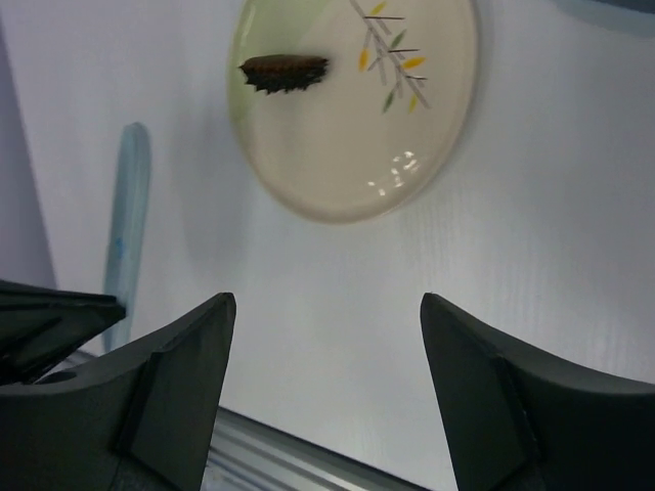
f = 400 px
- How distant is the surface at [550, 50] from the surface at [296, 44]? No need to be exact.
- Best guess: 175 millimeters.
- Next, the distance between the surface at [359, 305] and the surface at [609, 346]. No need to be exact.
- Close to 168 millimeters.
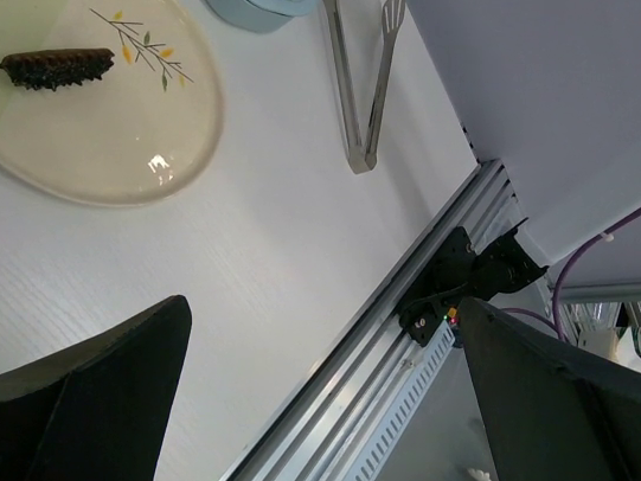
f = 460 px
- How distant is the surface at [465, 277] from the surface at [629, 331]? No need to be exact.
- Best guess: 591 millimeters.
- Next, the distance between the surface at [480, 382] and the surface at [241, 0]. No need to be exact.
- Close to 411 millimeters.
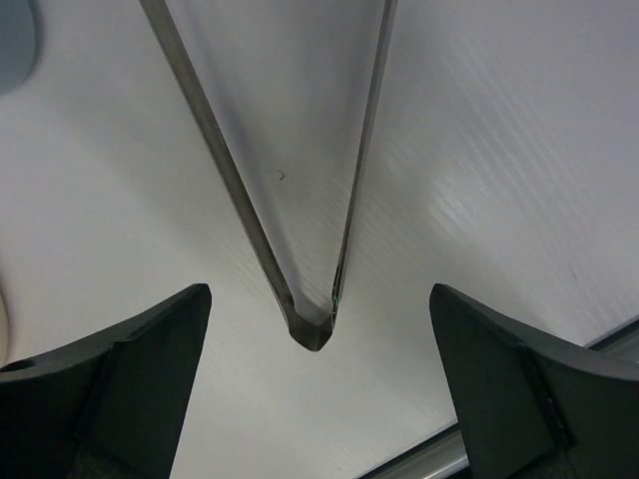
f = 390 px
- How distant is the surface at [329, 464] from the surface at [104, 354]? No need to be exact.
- Best guess: 232 millimeters.
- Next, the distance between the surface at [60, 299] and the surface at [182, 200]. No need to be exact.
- Close to 106 millimeters.
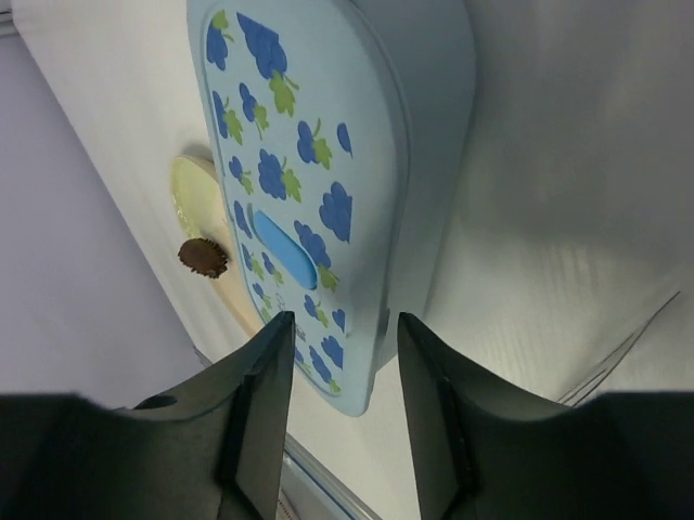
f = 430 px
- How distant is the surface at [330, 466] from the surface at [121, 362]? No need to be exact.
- Best guess: 648 millimeters.
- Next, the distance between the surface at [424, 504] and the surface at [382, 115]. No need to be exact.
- Close to 88 millimeters.
